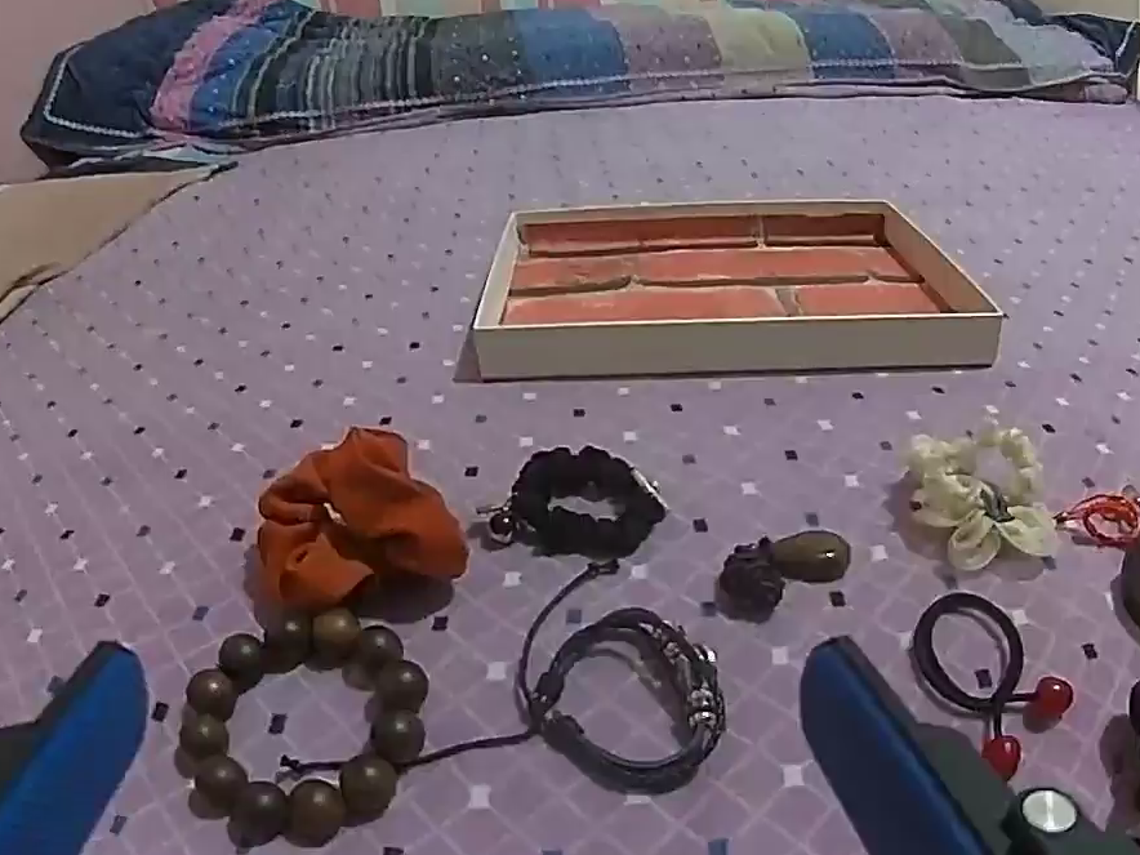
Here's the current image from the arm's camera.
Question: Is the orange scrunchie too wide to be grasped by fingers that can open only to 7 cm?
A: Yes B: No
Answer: B

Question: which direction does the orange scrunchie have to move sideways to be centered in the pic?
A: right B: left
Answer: A

